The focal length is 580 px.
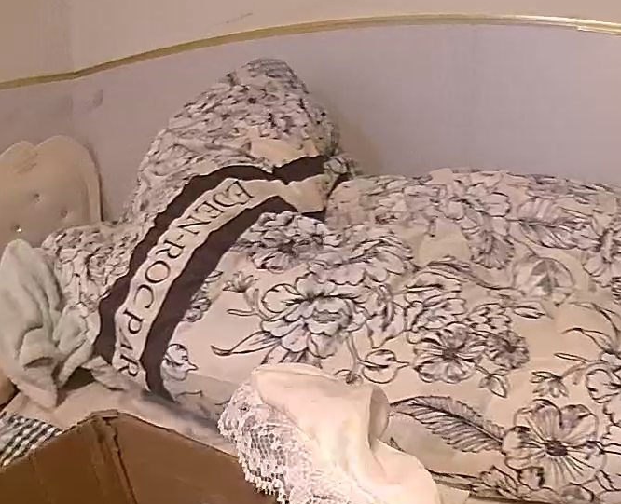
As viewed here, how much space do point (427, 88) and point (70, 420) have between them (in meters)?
0.983

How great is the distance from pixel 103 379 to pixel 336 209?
47.4 cm

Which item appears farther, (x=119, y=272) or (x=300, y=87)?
(x=300, y=87)

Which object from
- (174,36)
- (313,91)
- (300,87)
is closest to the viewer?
(300,87)

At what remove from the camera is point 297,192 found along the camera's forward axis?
89.6 centimetres

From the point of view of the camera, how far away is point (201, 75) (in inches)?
61.50

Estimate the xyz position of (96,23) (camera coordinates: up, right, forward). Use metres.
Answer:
(0.804, -0.711, 1.743)

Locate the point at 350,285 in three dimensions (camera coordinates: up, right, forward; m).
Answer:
(-0.038, 0.044, 0.647)

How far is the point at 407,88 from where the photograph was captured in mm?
1274

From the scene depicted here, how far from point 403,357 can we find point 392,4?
0.970 metres

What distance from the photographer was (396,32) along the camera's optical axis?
49.43 inches

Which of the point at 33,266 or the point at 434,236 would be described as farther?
the point at 33,266

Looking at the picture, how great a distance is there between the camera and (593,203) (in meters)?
0.740

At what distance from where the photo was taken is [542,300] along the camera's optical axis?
640mm

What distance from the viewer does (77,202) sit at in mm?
1790

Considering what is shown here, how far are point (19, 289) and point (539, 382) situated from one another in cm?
78.6

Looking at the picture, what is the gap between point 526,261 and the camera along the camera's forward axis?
70.5cm

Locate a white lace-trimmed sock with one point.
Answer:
(354,495)
